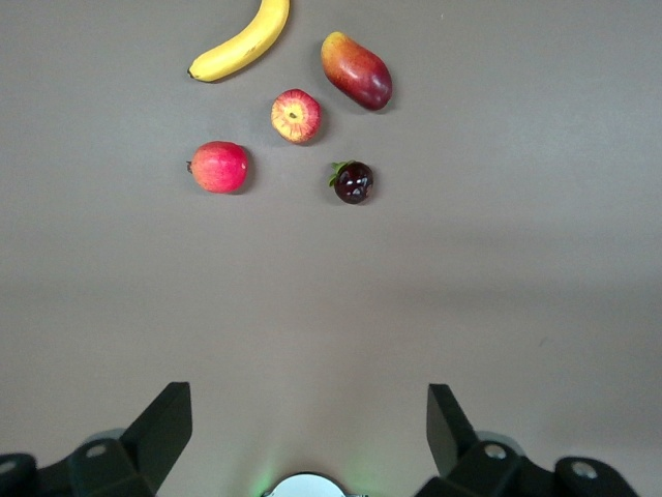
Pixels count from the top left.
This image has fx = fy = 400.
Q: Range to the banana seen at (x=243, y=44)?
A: 55.7 cm
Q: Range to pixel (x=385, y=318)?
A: 66.4 cm
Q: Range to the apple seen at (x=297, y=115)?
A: 54.7 cm
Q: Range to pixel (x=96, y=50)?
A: 60.3 cm
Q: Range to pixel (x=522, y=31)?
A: 57.3 cm
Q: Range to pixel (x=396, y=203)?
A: 62.7 cm
